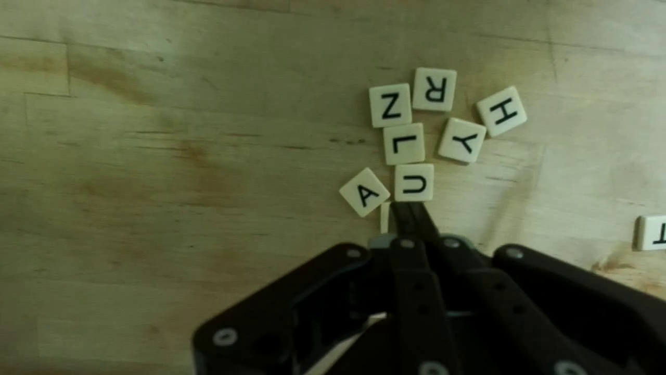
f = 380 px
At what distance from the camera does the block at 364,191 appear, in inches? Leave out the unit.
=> 7.4
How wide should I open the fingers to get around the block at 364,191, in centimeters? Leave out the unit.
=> 1.9
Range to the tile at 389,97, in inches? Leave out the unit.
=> 7.0
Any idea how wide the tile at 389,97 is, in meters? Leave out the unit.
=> 0.019
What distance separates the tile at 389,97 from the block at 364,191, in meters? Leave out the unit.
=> 0.047
